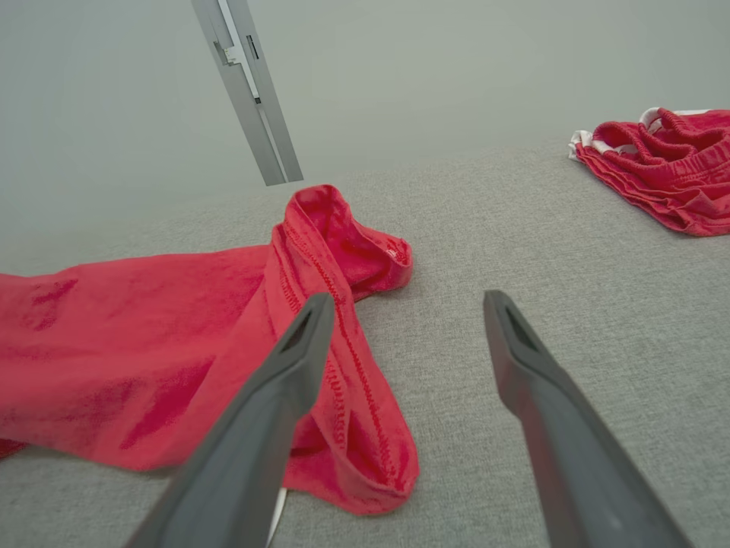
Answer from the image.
**Question:** the depth at the spot at pixel [354, 494] in centimetres? A rough figure will do. Write numbers in words.
**Answer:** Fifteen centimetres

**Question:** Given 30 centimetres, is the spot at pixel [68, 457] nearer the camera than that?
**Answer:** Yep

**Question:** The spot at pixel [668, 184]: more than 39 centimetres from the lens or not?
**Answer:** Nope

**Question:** is the spot at pixel [245, 314] closer than 10 centimetres to the camera
**Answer:** Nope

**Question:** Which is nearest the camera out of the spot at pixel [578, 214] and the spot at pixel [126, 423]?
**Answer:** The spot at pixel [126, 423]

**Question:** Along the viewing direction, how far away is the spot at pixel [87, 527] in centimetres? A rough figure will do. Write numbers in words.
**Answer:** Seventeen centimetres

**Question:** dist the spot at pixel [68, 457] to the spot at pixel [354, 494] in centimetres? A rough figure will do. Write numbers in words.
**Answer:** Sixteen centimetres

